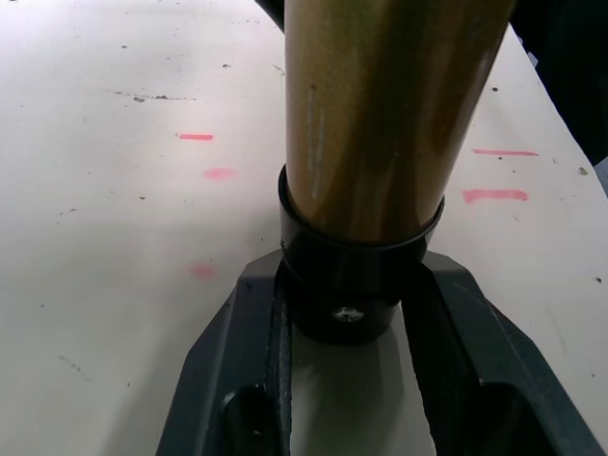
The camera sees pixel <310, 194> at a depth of 0.066 metres.
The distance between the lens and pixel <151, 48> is 0.158 metres.
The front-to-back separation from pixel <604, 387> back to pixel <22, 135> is 0.034 metres.
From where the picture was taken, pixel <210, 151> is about 0.130 metres away.
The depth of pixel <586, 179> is 0.138 metres.
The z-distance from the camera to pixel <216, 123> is 0.138 metres.
